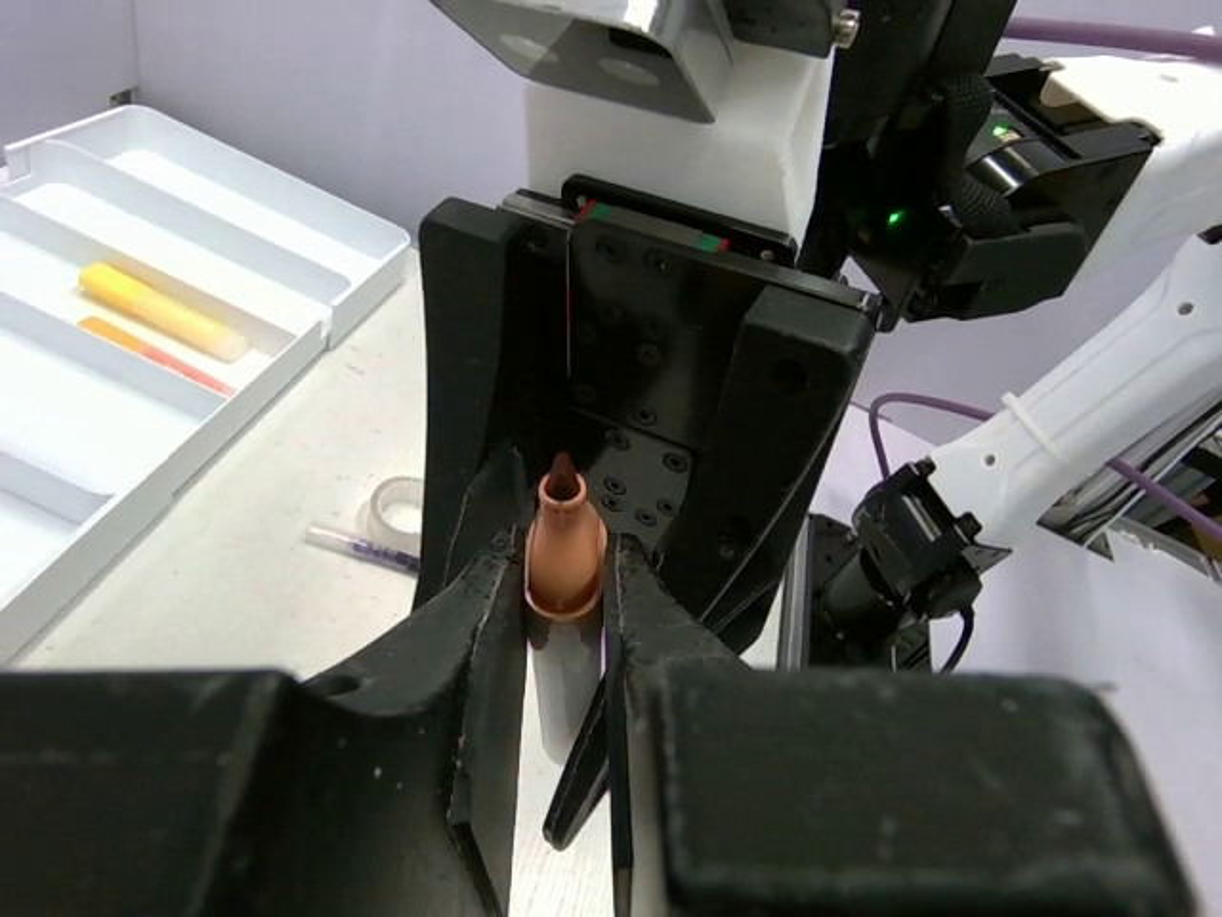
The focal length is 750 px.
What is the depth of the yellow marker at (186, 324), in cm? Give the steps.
Real size ≈ 11.8 cm
Edges: (83, 273), (244, 353)
Apparent size = sqrt((244 - 83)^2 + (353 - 273)^2) = 180 px
Distance = focal length * real size / apparent size = 750 * 11.8 / 180 = 49.2 cm
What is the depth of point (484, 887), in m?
0.082
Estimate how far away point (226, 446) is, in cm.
48.4
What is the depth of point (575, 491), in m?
0.119
